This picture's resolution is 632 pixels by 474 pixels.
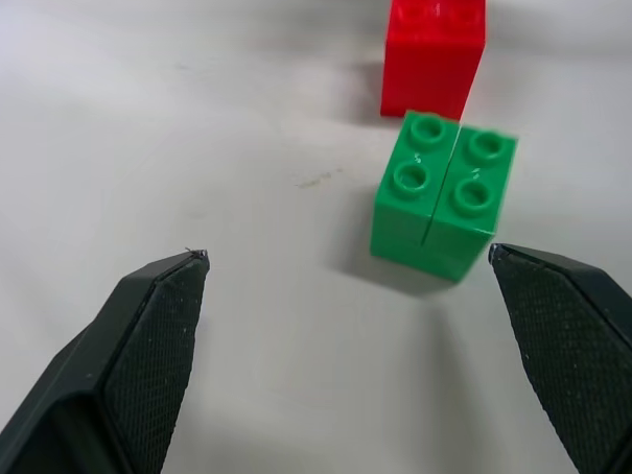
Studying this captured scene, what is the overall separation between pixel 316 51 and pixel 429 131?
0.277ft

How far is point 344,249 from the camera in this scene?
139 mm

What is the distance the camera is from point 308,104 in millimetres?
168

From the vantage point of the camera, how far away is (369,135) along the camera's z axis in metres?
0.16

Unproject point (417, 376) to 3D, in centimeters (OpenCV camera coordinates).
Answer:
(2.9, 4.0, 11.8)

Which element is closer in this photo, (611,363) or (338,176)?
(611,363)

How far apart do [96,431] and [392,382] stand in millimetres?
82

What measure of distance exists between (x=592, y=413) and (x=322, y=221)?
9.6 centimetres

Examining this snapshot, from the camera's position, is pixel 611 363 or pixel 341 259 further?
pixel 341 259

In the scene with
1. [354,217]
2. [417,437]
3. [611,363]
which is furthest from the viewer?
[354,217]

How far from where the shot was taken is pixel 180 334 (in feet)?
0.27

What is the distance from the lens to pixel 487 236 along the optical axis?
10.5 cm

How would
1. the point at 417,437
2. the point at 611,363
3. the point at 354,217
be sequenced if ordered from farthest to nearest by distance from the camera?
1. the point at 354,217
2. the point at 417,437
3. the point at 611,363

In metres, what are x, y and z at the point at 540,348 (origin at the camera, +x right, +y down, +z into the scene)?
(0.044, 0.022, 0.080)

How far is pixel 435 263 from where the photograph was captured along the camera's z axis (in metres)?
0.13

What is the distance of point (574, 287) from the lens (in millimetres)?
71

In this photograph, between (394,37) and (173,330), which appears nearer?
(173,330)

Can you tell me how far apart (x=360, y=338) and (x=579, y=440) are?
6.5 cm

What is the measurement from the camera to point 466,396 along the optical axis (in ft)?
0.37

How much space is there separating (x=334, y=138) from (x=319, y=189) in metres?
0.02

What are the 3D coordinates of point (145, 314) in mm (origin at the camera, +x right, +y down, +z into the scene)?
(-28, 13, 67)

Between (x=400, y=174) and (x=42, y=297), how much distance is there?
0.410 feet

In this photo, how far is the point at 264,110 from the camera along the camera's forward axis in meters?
0.17
